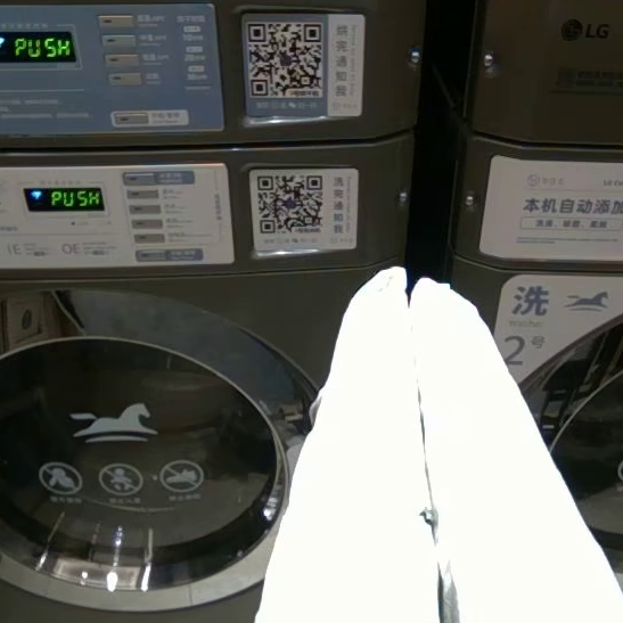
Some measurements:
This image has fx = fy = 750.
the QR sticker at pixel (286, 42) physical width (centimetres):
6
